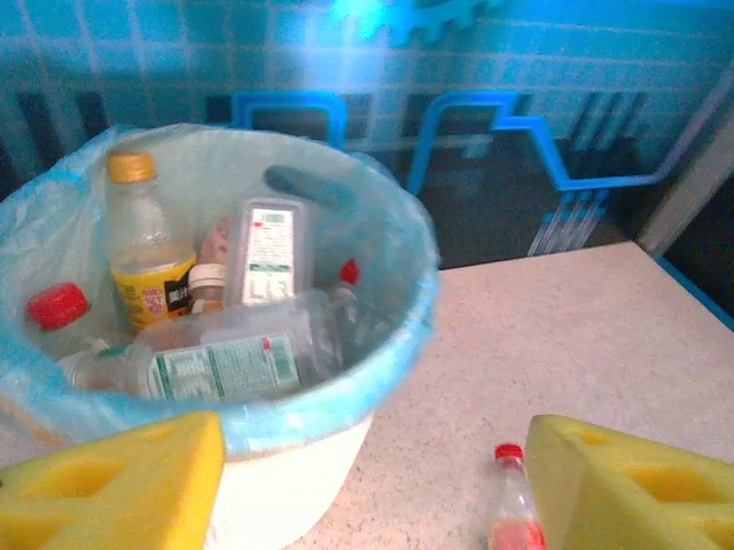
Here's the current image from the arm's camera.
Suppose the bottle at (151, 254) and a cup placed at the exact middle of the image trade positions. Which way does the bottle at (151, 254) travel, left or right? Answer: Right.
Scanning the photo from its right edge to its left, does the centre come before or after the red cap at (57, 306)? Answer: Before.
